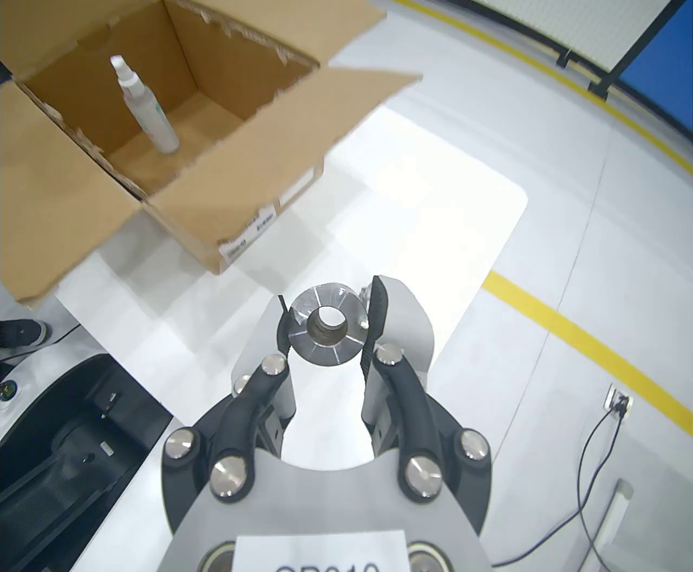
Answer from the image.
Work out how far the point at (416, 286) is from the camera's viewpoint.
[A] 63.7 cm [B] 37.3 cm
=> [B] 37.3 cm
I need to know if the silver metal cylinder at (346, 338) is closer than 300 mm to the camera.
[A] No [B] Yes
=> [B] Yes
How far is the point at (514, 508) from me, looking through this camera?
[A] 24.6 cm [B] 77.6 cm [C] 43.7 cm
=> [B] 77.6 cm
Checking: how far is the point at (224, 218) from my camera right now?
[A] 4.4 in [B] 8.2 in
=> [B] 8.2 in
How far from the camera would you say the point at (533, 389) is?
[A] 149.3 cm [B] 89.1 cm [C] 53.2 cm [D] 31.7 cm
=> [B] 89.1 cm
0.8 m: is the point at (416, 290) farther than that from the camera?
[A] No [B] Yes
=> [A] No
